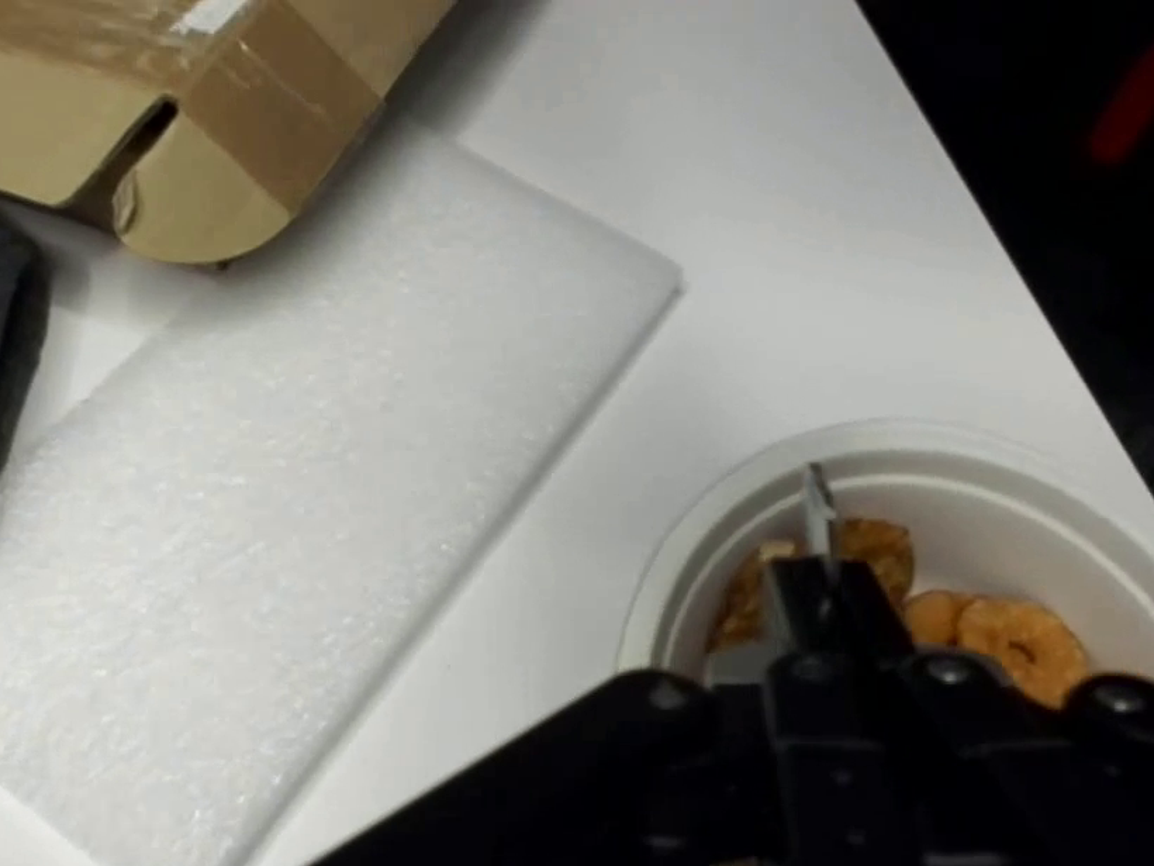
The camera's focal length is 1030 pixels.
| required jaw opening for the foam sheet | 11.4 cm |
| the foam sheet size along longest axis | 23.1 cm |
| the spatula depth from viewpoint | 22.0 cm |
